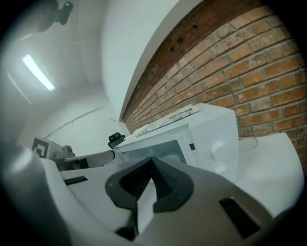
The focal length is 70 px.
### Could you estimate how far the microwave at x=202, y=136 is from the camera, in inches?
around 5.7 inches

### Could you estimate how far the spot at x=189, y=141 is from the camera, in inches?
around 6.9 inches

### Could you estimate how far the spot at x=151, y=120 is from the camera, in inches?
around 34.7 inches

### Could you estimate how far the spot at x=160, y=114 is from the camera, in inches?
around 27.3 inches

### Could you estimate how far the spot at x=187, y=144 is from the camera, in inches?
around 7.2 inches

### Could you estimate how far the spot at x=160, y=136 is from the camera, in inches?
around 8.1 inches

